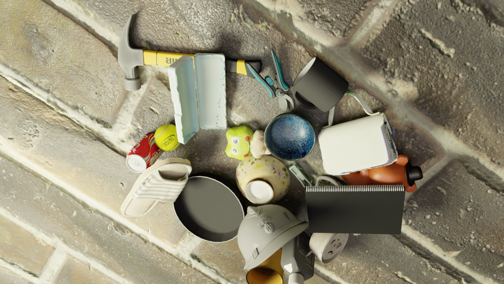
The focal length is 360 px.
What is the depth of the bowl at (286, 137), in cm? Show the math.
Edges: (264, 137), (315, 137)
Physical size across the view ≈ 11.6 cm
Size in the image = 315 − 264 = 51 px
Distance = focal length × physical size ÷ size in the image = 360 × 11.6 ÷ 51 = 81.9 cm
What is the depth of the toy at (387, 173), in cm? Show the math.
Edges: (340, 176), (416, 185)
Physical size across the view ≈ 17.2 cm
Size in the image = √((416 − 340)² + (185 − 176)²) = 77 px
Distance = focal length × physical size ÷ size in the image = 360 × 17.2 ÷ 77 = 80.4 cm
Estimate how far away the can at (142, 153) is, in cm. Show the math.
Edges: (126, 165), (154, 138)
Physical size across the view ≈ 9.6 cm
Size in the image = √((154 − 126)² + (165 − 138)²) = 39 px
Distance = focal length × physical size ÷ size in the image = 360 × 9.6 ÷ 39 = 88.6 cm
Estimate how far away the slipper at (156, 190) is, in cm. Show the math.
Edges: (176, 157), (136, 216)
Physical size across the view ≈ 17.7 cm
Size in the image = √((176 − 136)² + (216 − 157)²) = 71 px
Distance = focal length × physical size ÷ size in the image = 360 × 17.7 ÷ 71 = 89.7 cm
